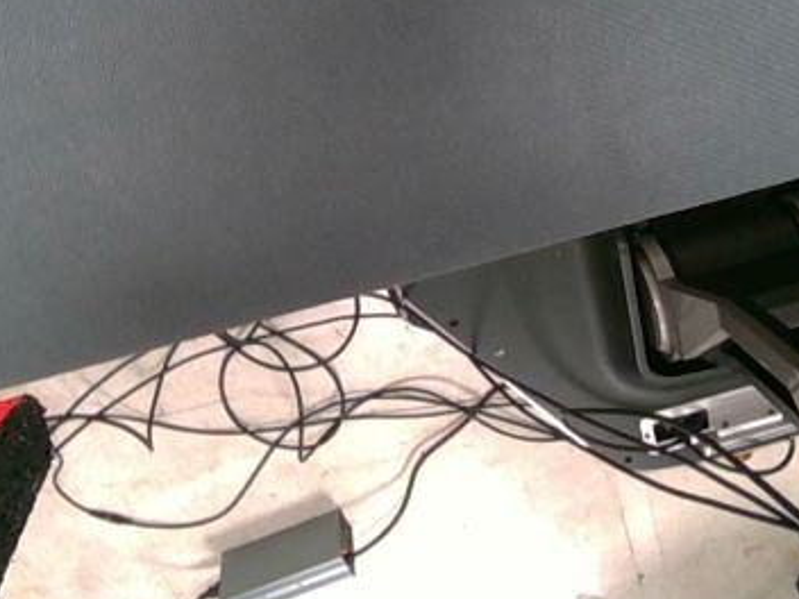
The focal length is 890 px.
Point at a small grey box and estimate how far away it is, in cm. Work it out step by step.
Location: (284, 561)
Opposite edges: (216, 592), (351, 538)
Size in pixels = √((351 - 216)² + (592 - 538)²) = 145 px
True size ≈ 20.9 cm
Depth = focal length × true size / size in pixels = 890 × 20.9 / 145 = 128.3 cm
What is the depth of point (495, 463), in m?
1.272
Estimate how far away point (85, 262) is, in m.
0.159
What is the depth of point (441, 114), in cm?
15.3
